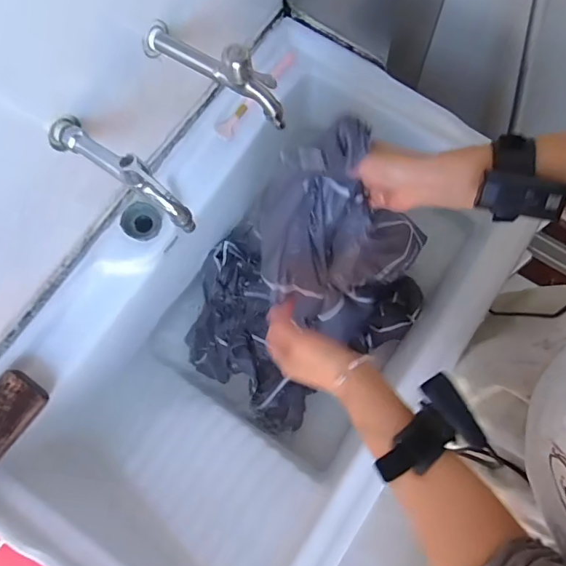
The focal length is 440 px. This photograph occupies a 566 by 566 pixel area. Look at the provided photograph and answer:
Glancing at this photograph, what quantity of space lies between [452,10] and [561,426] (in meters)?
0.813

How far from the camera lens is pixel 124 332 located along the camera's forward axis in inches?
29.25

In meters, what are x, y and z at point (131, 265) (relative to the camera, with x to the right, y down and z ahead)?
(-0.209, -0.024, 0.632)

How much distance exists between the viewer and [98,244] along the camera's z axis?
24.76 inches

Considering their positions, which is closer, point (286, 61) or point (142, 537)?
point (142, 537)

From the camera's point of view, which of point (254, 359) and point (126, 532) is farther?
point (254, 359)

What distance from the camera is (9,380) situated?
1.861ft

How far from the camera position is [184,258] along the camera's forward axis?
2.603 ft

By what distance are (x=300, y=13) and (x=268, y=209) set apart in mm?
398

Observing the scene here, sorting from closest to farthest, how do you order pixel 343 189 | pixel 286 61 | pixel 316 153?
pixel 316 153 → pixel 343 189 → pixel 286 61

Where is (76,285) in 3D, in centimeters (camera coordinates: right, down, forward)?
(-28.0, 0.4, 62.4)

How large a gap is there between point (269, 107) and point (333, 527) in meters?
0.530

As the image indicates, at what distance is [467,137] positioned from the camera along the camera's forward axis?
681 millimetres

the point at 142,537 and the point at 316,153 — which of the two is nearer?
the point at 316,153

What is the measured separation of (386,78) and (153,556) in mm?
763

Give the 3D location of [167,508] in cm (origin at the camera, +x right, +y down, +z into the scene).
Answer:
(-16.4, 32.6, 63.6)

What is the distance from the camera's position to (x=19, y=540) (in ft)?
1.787

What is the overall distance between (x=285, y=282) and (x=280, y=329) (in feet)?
0.469

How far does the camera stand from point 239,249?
0.757m

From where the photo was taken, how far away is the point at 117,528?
0.592 metres

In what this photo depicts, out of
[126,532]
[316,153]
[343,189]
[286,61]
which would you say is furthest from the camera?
[286,61]

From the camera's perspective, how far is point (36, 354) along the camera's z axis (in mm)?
616

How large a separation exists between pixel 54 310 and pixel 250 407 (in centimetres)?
31.3
